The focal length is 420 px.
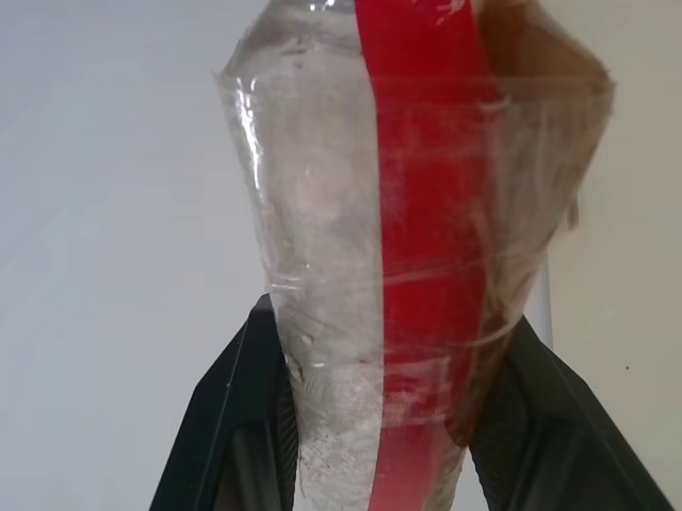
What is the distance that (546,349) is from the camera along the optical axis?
69 mm

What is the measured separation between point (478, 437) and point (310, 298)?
0.133 feet

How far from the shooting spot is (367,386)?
6.6 cm

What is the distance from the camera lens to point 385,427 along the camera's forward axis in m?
0.069

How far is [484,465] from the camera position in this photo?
74 mm

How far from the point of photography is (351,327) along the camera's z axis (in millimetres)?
63

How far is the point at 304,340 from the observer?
66mm

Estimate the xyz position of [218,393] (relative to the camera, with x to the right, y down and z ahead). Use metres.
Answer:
(-0.018, 0.020, 0.063)

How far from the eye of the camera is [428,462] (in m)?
0.076

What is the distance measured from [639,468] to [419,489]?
0.124 ft

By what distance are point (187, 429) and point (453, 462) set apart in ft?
0.163

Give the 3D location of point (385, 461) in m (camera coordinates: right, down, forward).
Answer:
(0.007, 0.036, 0.074)

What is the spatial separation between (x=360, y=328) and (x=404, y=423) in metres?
0.019

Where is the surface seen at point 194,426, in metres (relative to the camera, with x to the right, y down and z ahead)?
(-0.022, 0.025, 0.061)

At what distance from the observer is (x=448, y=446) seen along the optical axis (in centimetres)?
7.4

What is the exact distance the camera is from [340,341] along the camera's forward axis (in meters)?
0.064
